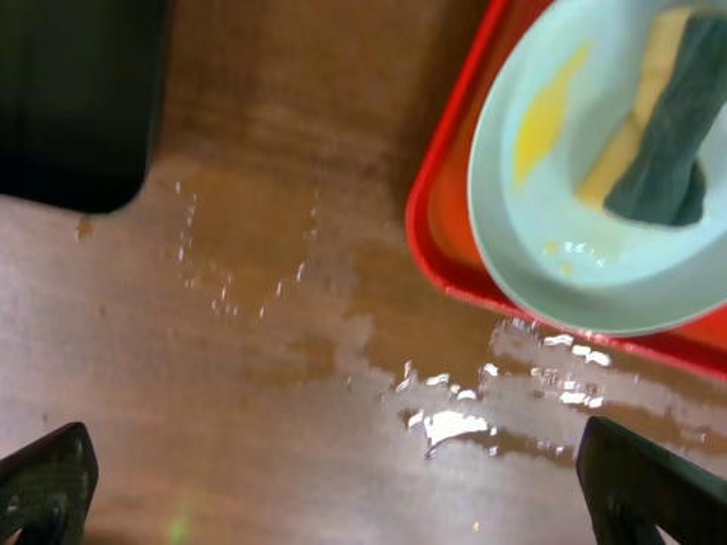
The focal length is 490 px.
Depth check: which is nearer the camera, the red tray located at 450,215 or the sponge located at 680,112? Return JSON.

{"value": "sponge"}

does point 287,159 sit closer to the lens than the plate located at 612,259 does
Return JSON.

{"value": true}

I'm trying to figure out if point 618,280 or point 52,494 is closer to the camera. Which? Return JSON.

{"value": "point 52,494"}

What's the camera depth reading for point 644,521 (meters)? No need to be exact. Return JSON.

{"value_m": 0.08}

